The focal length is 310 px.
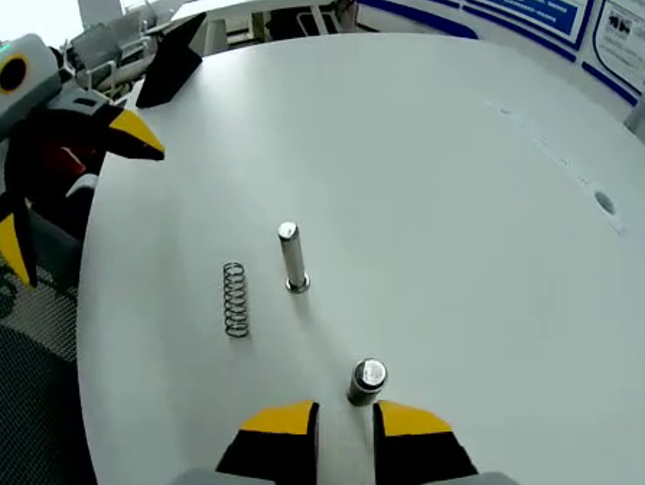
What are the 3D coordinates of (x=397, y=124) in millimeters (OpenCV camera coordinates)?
(89, -144, 343)

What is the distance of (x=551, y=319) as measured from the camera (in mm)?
184

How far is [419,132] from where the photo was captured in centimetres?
33.3

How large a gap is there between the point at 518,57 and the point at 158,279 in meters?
1.09

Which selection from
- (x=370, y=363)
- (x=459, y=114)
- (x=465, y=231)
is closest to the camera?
(x=370, y=363)

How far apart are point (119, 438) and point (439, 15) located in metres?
3.42

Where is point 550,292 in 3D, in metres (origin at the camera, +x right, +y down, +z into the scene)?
(0.189, 0.039, 0.198)

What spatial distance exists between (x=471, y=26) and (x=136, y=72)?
107.18 inches

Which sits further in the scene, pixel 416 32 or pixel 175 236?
pixel 416 32

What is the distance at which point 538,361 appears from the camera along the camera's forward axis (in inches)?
6.47

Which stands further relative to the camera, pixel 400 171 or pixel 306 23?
pixel 306 23

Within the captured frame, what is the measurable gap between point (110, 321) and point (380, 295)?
0.21 metres

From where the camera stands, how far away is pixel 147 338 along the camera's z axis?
0.609 ft

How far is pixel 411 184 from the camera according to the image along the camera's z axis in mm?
275

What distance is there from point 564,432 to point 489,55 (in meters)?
0.87

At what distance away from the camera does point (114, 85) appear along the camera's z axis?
5.266 feet

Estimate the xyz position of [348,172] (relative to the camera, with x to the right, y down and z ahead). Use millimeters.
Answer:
(24, -67, 284)

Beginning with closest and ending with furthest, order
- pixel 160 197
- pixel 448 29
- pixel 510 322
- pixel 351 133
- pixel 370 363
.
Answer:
pixel 370 363, pixel 510 322, pixel 160 197, pixel 351 133, pixel 448 29

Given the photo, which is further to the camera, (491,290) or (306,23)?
(306,23)

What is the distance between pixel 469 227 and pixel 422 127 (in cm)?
16.3

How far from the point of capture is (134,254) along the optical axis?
232 millimetres

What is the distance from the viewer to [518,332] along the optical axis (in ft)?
0.59

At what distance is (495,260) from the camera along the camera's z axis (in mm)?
219
